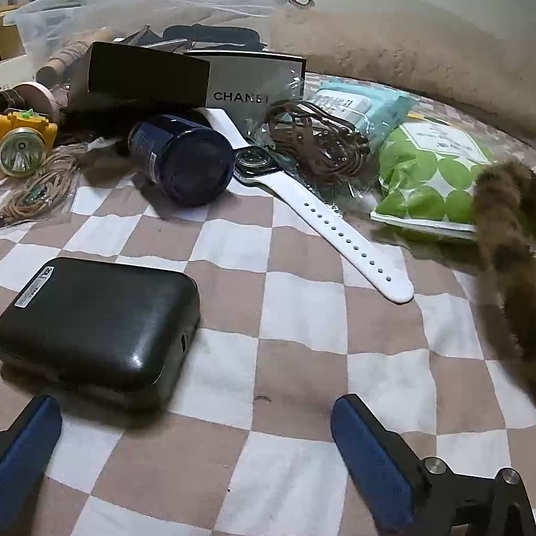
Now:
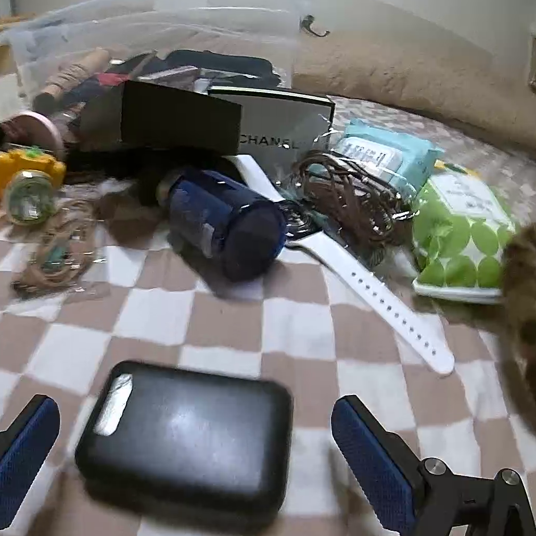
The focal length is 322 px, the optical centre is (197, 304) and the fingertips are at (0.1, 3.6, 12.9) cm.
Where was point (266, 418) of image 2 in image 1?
[160, 300]
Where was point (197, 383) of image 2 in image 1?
[110, 271]
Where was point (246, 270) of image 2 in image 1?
[190, 195]
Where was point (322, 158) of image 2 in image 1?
[286, 106]
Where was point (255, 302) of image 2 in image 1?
[196, 223]
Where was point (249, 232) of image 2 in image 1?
[189, 159]
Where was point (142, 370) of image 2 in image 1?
[67, 263]
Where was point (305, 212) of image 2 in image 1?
[269, 155]
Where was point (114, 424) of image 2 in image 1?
[28, 302]
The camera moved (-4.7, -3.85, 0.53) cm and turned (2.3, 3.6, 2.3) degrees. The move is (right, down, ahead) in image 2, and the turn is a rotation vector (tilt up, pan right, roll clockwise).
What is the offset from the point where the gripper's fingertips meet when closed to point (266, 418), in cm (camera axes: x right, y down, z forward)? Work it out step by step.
Match in image 1: (160, 300)
Lens distortion: small
With the camera's turn undone = (160, 300) rotated by (-2.3, -3.6, -2.3) degrees = (139, 315)
Parallax in x = 139 - 266 = -127 px
Pixels from centre = 139 - 197 = -58 px
Depth = (focal length * move right - pixels from centre * move ahead) / parallax = (322 * (-4.7) - (-58) * 0.53) / (-127) = (-1513.4 - (-30.74)) / (-127) = -1482.66 / (-127) = 11.7 cm
Right of the camera ≈ 2.7 cm
Down from the camera ≈ 4.4 cm
Offset = (right, down, depth) - fingertips = (2.7, 4.4, 11.7) - (0.1, 3.6, 12.9) = (2.6, 0.8, -1.2) cm
Is that point where the fingertips would close? maybe
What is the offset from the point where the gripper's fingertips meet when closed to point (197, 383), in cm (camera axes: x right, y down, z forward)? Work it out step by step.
Match in image 1: (110, 271)
Lens distortion: small
With the camera's turn undone = (110, 271) rotated by (-2.3, -3.6, -2.3) degrees = (87, 287)
Parallax in x = 87 - 197 = -110 px
Pixels from centre = 87 - 197 = -110 px
Depth = (focal length * move right - pixels from centre * move ahead) / parallax = (322 * (-4.7) - (-110) * 0.53) / (-110) = (-1513.4 - (-58.3)) / (-110) = -1455.1 / (-110) = 13.2 cm
Right of the camera = (x - centre x) * depth / focal length = (197 - 197) * 13.2 / 322 = 0.0 cm
Down from the camera = (y - centre y) * depth / focal length = (383 - 304) * 13.2 / 322 = 3.2 cm
Offset = (right, down, depth) - fingertips = (0.0, 3.2, 13.2) - (0.1, 3.6, 12.9) = (-0.1, -0.4, 0.3) cm
Is that point where the fingertips would close? yes
